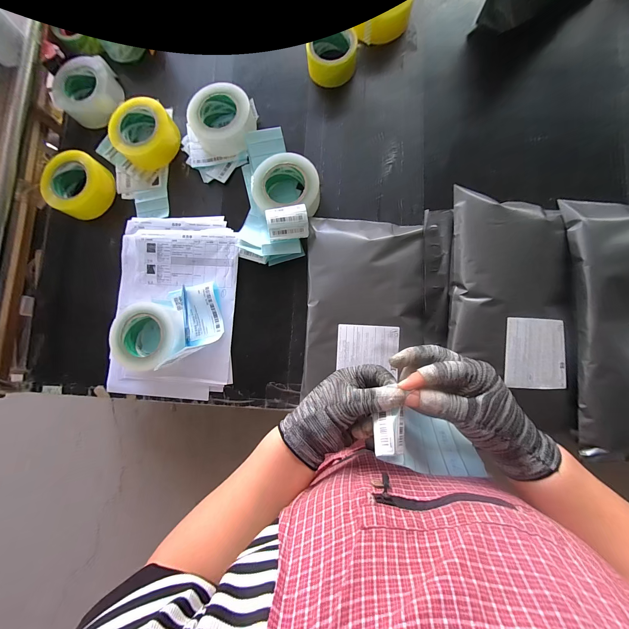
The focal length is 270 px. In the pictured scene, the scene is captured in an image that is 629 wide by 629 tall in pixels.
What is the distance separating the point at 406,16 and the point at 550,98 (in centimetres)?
33.4

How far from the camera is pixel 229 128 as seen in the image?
1.773ft

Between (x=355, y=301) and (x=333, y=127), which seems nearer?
(x=355, y=301)

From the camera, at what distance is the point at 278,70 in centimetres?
59.3

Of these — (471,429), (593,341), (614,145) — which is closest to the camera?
(471,429)

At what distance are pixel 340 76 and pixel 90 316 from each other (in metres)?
0.769

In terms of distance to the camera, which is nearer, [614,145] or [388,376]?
[388,376]

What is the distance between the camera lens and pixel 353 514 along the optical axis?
0.751 ft

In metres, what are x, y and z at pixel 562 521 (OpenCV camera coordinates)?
(0.225, 0.187, 0.246)

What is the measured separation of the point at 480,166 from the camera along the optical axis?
0.525m

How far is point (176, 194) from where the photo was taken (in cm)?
58.2

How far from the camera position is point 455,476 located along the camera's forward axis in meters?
0.304

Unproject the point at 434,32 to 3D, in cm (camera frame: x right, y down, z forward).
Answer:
(25.4, -59.7, 57.6)

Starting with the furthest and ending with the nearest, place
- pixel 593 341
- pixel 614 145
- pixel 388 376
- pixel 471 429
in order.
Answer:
pixel 614 145 → pixel 593 341 → pixel 388 376 → pixel 471 429

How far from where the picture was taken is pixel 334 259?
469 mm

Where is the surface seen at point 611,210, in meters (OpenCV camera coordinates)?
(0.472, -0.165, 0.432)

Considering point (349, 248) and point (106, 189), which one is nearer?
point (349, 248)

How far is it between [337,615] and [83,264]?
80.5 cm

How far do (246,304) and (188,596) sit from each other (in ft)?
1.308

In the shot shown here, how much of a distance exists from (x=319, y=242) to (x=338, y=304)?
11.7 cm

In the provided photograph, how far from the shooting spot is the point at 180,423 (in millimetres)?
1440

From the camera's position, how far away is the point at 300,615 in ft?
0.558

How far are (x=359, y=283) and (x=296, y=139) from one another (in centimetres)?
35.0
